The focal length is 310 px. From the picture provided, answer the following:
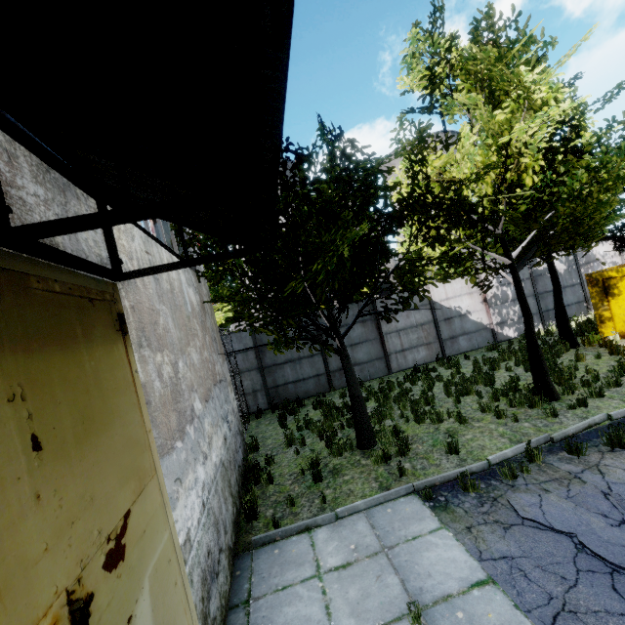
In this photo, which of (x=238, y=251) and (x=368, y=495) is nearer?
(x=238, y=251)

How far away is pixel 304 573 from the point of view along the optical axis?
4.52 metres

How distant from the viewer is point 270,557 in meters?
5.01

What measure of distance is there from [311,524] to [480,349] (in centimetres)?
1326

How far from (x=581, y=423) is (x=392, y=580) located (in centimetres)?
518

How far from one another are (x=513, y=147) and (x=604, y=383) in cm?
664

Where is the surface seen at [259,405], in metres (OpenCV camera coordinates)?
(-2.37, 4.15, 13.91)

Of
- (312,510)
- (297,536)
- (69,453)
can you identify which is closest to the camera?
(69,453)

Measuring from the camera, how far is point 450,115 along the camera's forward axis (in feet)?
25.6

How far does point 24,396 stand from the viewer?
67.3 inches

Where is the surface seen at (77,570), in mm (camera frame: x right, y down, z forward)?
(-1337, 1471, 1779)

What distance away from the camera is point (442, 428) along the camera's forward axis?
316 inches

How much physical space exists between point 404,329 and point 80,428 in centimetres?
1433

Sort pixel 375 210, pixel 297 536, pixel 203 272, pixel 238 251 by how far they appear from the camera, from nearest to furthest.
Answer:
pixel 238 251
pixel 297 536
pixel 375 210
pixel 203 272

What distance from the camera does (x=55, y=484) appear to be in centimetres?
177

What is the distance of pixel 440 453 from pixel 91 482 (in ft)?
22.0

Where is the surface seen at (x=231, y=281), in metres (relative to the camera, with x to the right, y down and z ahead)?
(-2.35, -0.90, 9.11)

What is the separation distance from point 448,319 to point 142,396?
1497cm

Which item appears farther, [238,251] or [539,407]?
[539,407]

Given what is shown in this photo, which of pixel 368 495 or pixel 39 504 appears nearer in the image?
pixel 39 504

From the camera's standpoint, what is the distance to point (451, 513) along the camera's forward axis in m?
5.00

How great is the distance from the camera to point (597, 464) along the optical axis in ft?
17.4

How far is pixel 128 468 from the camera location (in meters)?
2.57
